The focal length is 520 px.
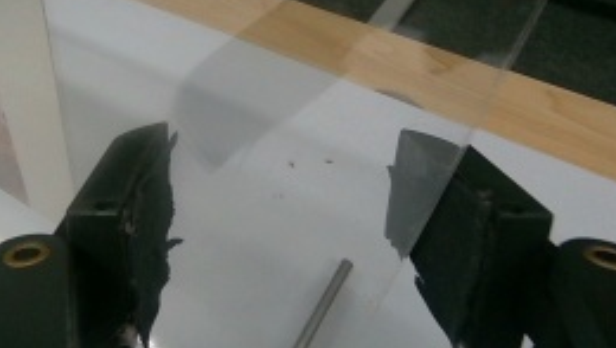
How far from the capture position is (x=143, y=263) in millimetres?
81

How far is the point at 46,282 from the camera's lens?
0.06 meters

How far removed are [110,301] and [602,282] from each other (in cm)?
6.6

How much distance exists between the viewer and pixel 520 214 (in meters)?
0.08

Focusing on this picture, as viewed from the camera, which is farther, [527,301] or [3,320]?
[527,301]

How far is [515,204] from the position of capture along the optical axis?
0.259 feet

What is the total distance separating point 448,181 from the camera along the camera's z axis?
8.7cm

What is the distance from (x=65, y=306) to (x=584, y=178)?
0.28 meters

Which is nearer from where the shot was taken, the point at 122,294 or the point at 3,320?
the point at 3,320

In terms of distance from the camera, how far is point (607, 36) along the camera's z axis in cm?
154.5

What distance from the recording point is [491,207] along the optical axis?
7.8 cm

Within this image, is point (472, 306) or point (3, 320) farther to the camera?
point (472, 306)

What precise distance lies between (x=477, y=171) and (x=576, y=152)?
0.26 meters

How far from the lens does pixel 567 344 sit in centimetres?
7.2

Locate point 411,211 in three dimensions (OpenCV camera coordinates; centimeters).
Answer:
(1.7, 0.6, 8.9)

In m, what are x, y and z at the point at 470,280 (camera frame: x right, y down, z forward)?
(0.023, 0.016, 0.082)
